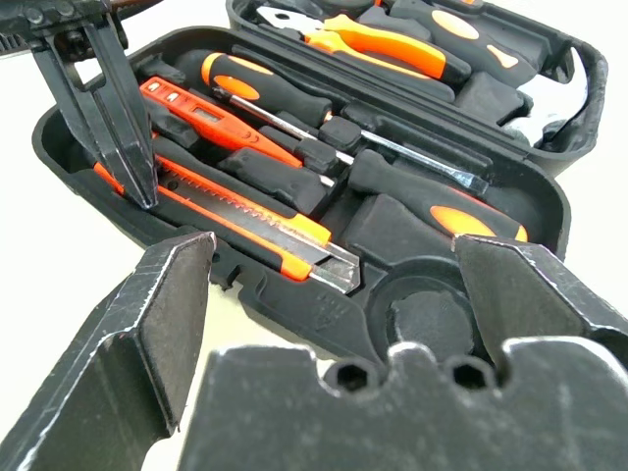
Give the depth of the spot at <277, 56> relative to the camera. Use a full sentence. -> The spot at <277, 56> appears at a camera distance of 23.5 cm.
The spot at <612, 175> closer than 50 cm to the lens? True or false? -> True
Is distance camera to the spot at <245, 114> smaller than 50 cm? True or false? -> True
Roughly how far is the spot at <307, 175> from the spot at <245, 114> in the actual scene? Use a full sentence. -> The 3D distance between the spot at <307, 175> and the spot at <245, 114> comes to 6.2 cm.
At what distance from the camera does the spot at <42, 144> appear? Use a full sentence. -> The distance from the camera to the spot at <42, 144> is 17.8 cm.
Find the distance between the spot at <132, 292> and the spot at <42, 144>. Use a full sentence. -> Measured point to point, the spot at <132, 292> and the spot at <42, 144> are 15.7 cm apart.
What's the z-distance of the spot at <307, 175> from the camera? Use a full sentence. -> The spot at <307, 175> is at a depth of 19.2 cm.
